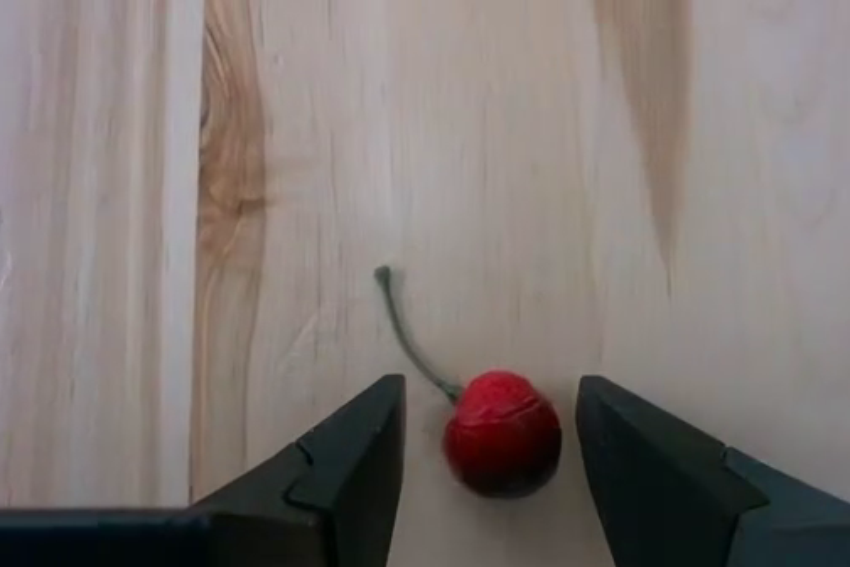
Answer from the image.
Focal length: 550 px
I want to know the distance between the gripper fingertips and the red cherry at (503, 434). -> 0.3in.
